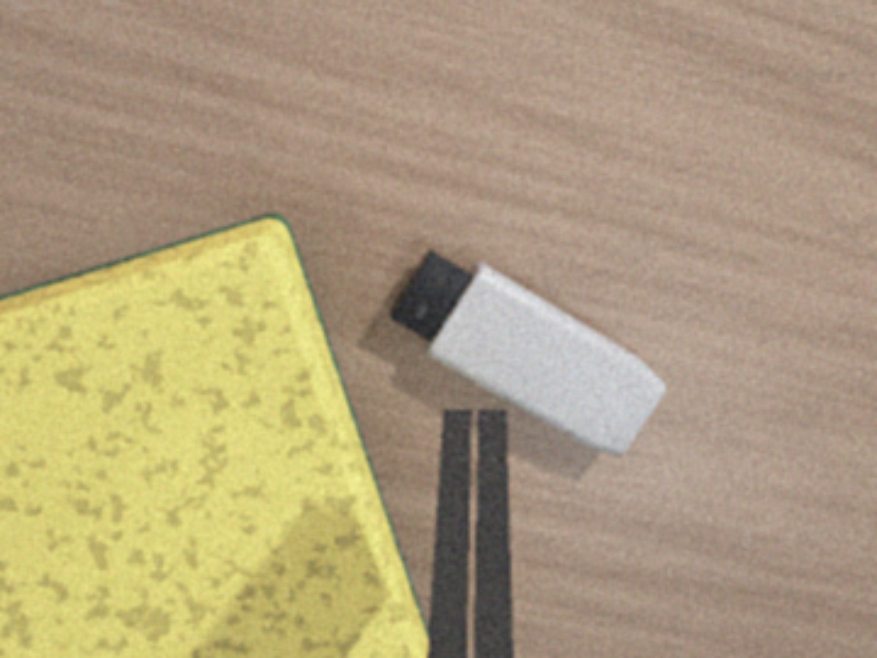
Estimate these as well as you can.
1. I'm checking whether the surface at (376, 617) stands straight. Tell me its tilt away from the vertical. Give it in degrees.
90
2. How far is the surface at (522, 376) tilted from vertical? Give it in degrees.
90
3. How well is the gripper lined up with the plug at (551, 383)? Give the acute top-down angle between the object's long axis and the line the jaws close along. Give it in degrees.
32
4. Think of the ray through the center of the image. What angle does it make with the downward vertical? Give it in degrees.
16
